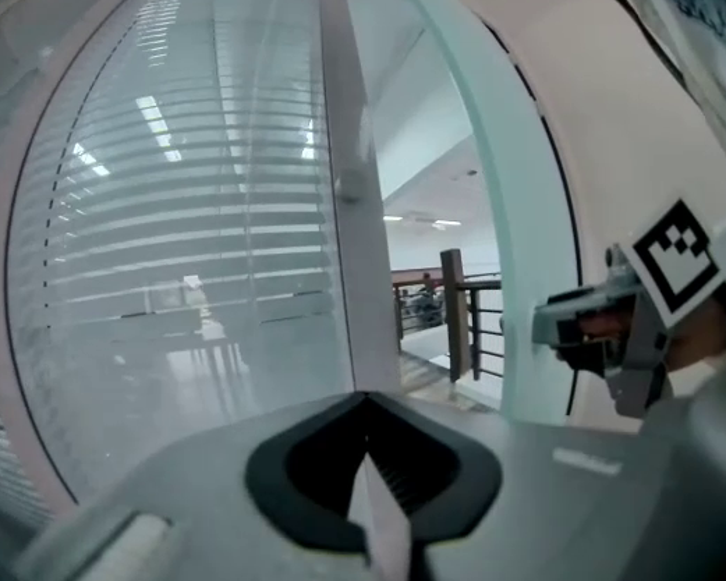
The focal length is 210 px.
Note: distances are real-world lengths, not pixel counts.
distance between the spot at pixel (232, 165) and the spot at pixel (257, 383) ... 190 millimeters
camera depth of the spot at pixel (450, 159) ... 1674 millimeters
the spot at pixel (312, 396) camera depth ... 175 millimeters
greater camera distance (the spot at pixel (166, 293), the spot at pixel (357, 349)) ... The spot at pixel (357, 349)
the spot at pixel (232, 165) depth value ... 145 millimeters
